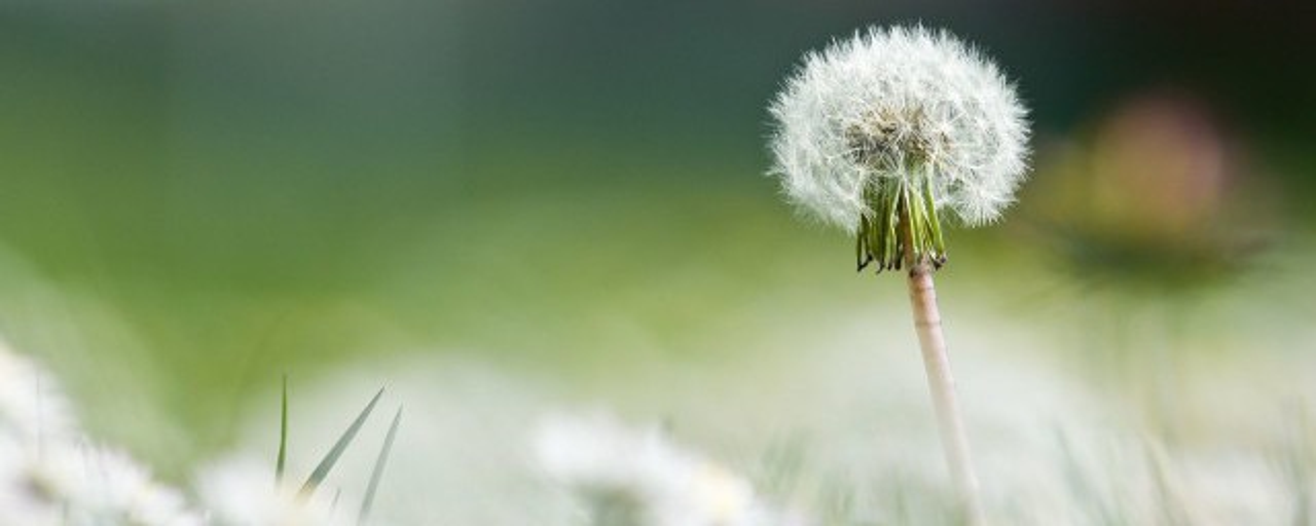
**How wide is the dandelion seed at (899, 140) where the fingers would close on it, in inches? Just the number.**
1.7

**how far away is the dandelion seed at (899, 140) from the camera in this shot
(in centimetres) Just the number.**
42.1

